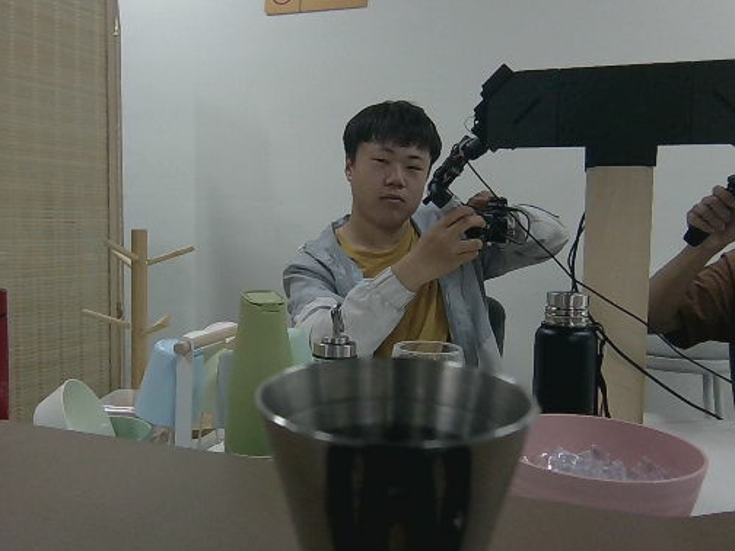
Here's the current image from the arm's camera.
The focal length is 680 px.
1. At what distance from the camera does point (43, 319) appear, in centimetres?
Estimated at 167.2 cm.
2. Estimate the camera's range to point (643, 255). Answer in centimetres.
Point (643, 255) sits about 104.6 cm away.
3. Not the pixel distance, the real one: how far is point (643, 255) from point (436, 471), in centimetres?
The distance is about 100.5 cm.
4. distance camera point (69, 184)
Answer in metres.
Looks like 1.709 m.
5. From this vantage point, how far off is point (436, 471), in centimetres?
The camera is 12.8 cm from point (436, 471).
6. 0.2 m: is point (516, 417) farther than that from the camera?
no
